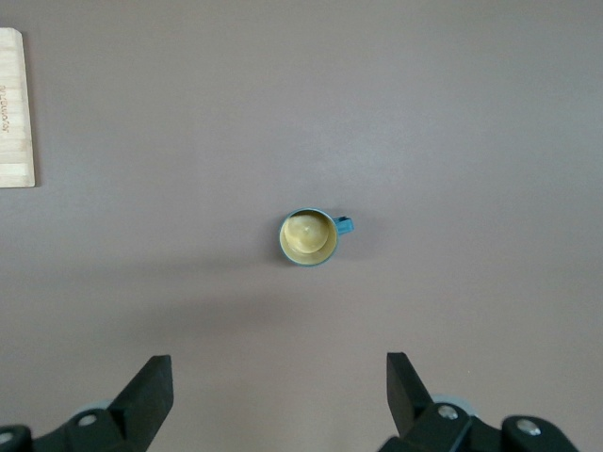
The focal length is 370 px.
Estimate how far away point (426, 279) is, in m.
0.606
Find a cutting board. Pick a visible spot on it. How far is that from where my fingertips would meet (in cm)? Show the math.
Where the fingertips would meet: pixel (279, 360), depth ≈ 16.4 cm
Cutting board: pixel (15, 126), depth ≈ 56.2 cm
Ahead = object depth - fingertip depth = 56.2 - 16.4 = 39.8 cm
Right of the fingertips ≈ -43.7 cm
Down from the fingertips ≈ -21.7 cm
Straight-line distance = √(ahead² + right² + down²) = √(39.8² + (-43.7)² + (-21.7)²) = 63.0 cm
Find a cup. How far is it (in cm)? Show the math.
Position in the image: (311, 233)
Edges: (280, 229), (337, 245)
Size in the image = √((337 - 280)² + (245 - 229)²) = 59 px
Physical size ≈ 9.4 cm
Depth = focal length · physical size / size in the image = 370 · 9.4 / 59 = 58.9 cm
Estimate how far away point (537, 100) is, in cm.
58.5
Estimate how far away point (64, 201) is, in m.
0.587
